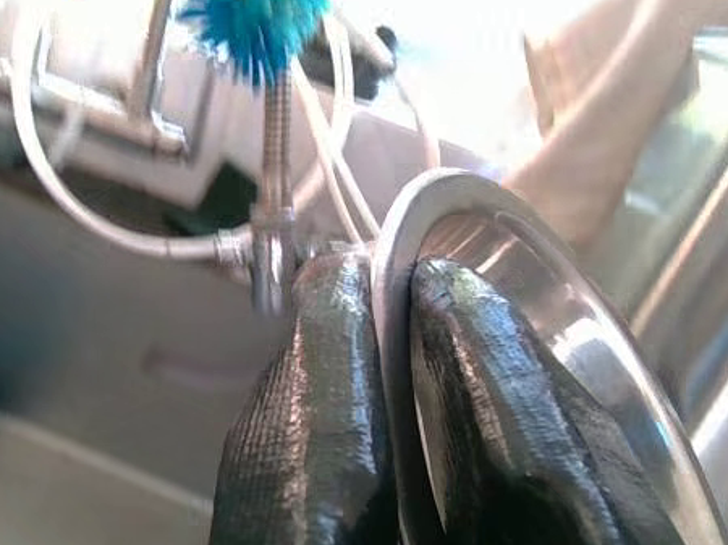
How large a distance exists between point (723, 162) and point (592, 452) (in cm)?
17.5

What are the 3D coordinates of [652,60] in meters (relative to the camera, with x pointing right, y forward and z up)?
(0.138, 0.311, 0.102)

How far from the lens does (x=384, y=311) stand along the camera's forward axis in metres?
0.09

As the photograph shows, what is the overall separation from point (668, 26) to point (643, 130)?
0.162 ft

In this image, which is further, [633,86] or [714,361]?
[633,86]

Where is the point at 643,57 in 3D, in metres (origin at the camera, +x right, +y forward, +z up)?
(0.134, 0.312, 0.104)

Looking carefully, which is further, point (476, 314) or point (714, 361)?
point (714, 361)

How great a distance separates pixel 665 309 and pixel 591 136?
14.7cm

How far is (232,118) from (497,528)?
0.46 m

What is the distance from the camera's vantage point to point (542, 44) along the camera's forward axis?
33.8 centimetres

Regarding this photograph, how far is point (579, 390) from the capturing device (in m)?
0.07

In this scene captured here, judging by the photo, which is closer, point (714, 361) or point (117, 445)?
point (714, 361)

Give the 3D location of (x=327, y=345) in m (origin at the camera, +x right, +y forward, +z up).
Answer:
(-0.004, 0.069, -0.008)

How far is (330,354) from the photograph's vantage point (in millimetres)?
68

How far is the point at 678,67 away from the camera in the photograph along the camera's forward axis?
30.6 cm

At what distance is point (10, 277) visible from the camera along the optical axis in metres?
0.50

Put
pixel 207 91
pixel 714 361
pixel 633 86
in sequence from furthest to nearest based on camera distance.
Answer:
pixel 207 91
pixel 633 86
pixel 714 361

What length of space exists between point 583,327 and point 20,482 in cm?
50.5

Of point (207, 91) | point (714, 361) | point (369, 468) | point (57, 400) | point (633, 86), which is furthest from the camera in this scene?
point (57, 400)

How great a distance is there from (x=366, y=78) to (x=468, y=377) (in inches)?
17.89

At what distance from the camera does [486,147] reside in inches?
18.59

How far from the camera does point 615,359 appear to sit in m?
0.18

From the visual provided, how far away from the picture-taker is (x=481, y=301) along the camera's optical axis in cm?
8.0
